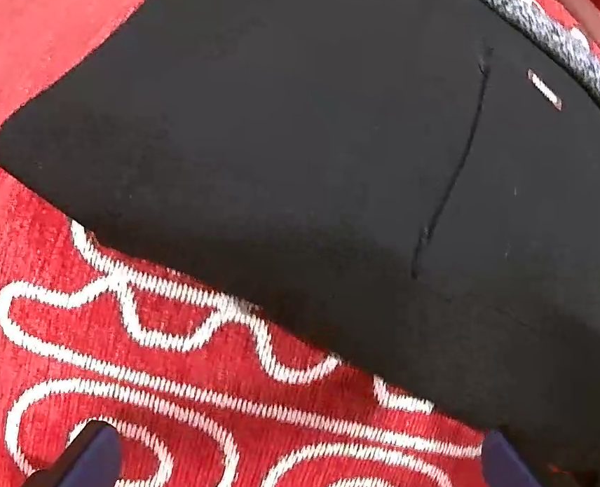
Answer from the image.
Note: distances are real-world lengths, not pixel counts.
A straight line from the spot at pixel column 377, row 190 to the spot at pixel column 384, row 92 would be 3.8 cm long.
The camera is separated from the spot at pixel column 343, row 217 by 13.5 cm.
From where the picture was taken, the spot at pixel column 476, row 59 is about 16.4 cm away.
The spot at pixel column 377, row 190 has a depth from the camera of 14.0 cm.
Between the spot at pixel column 557, row 8 and the spot at pixel column 491, row 120, the more distant from the lens is the spot at pixel column 557, row 8.
